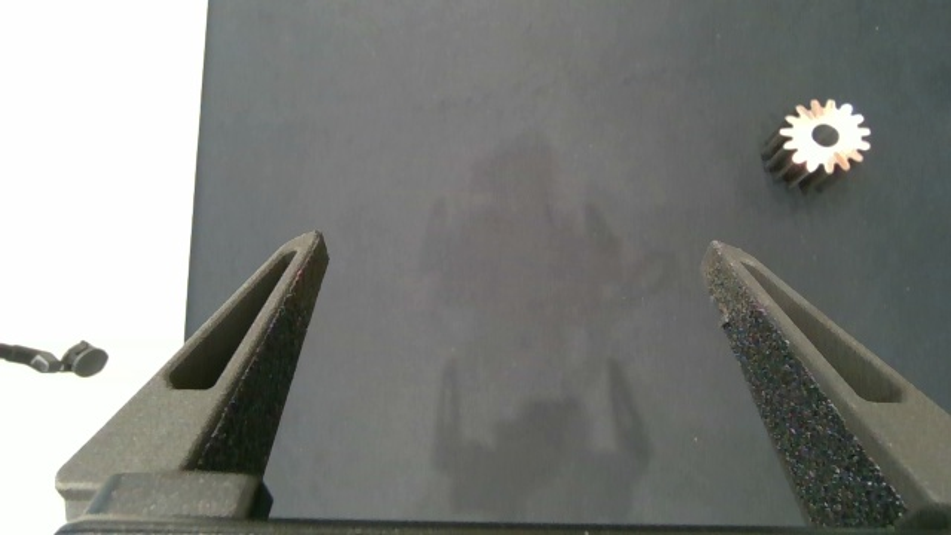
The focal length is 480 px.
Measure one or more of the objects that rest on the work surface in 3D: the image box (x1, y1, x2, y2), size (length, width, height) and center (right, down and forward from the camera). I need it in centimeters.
1. metal gear: [762, 100, 871, 190], [5.3, 4.7, 3.4], [22.3, -7.9, 31.7] cm

